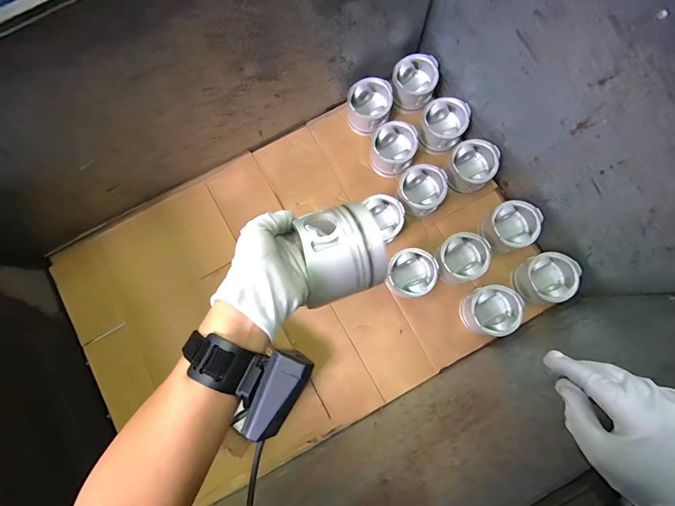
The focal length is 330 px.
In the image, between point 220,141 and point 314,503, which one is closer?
point 314,503

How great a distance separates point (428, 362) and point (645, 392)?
0.486 meters

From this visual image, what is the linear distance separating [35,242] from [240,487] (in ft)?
2.268

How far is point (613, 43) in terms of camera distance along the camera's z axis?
0.426 metres

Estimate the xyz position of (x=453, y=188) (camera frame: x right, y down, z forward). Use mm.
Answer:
(266, -148, 758)

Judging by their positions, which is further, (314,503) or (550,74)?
(550,74)

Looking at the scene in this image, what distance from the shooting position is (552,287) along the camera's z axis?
0.709 meters

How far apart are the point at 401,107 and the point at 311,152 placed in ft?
0.810

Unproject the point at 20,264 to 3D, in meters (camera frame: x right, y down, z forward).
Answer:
(-0.697, 0.026, 0.731)

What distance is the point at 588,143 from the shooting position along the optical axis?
527 mm

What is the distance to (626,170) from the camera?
496mm

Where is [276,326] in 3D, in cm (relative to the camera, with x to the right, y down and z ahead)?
(-5.2, 6.3, 28.5)

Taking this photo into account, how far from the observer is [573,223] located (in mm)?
642

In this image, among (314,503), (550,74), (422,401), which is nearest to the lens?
(314,503)

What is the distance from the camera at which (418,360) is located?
2.431 feet

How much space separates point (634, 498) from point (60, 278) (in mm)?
1035

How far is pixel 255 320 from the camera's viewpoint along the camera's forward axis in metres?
0.274

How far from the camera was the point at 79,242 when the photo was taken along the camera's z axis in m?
0.819

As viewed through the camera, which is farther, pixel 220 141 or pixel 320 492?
pixel 220 141

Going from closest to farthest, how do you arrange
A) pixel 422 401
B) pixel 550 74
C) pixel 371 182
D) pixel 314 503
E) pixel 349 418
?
1. pixel 314 503
2. pixel 550 74
3. pixel 422 401
4. pixel 349 418
5. pixel 371 182

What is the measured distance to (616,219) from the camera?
55.5cm

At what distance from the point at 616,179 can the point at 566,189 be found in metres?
0.100

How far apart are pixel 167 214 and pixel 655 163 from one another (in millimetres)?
928
